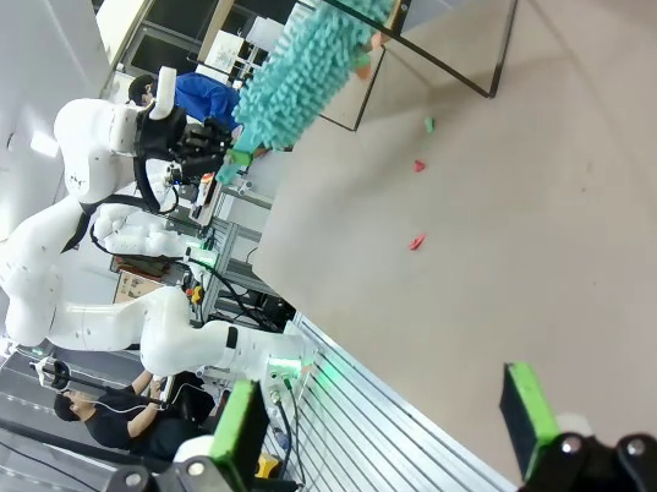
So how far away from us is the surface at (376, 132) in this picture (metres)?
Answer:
0.763
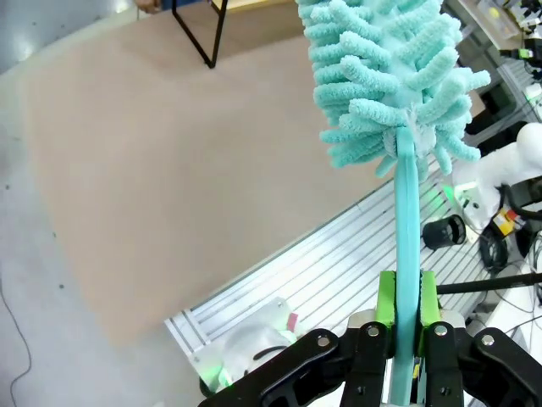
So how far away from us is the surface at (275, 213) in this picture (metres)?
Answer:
0.574
